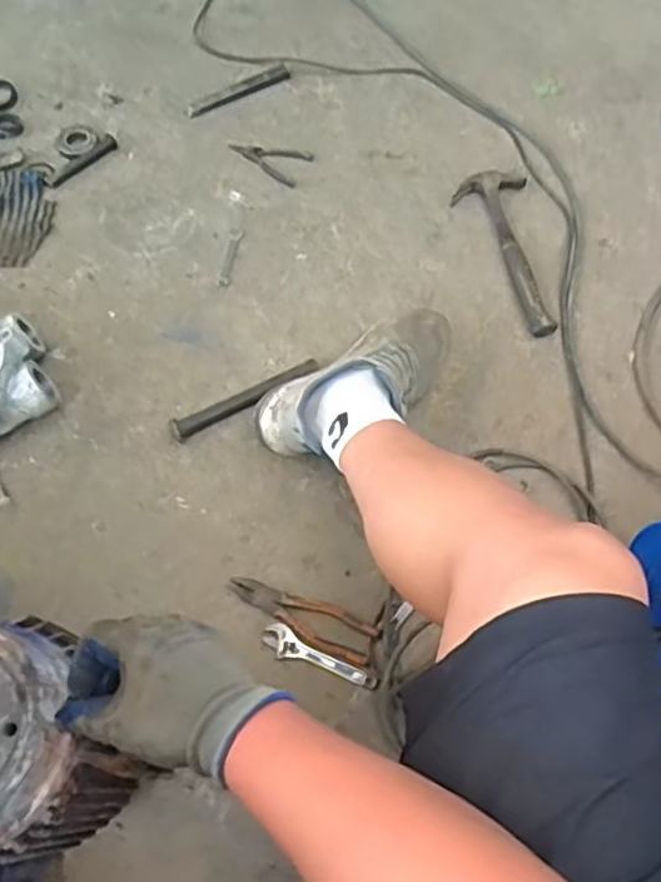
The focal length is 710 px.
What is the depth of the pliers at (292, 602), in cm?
84.3
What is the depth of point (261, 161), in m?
1.17
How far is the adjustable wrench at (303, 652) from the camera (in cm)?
82.5
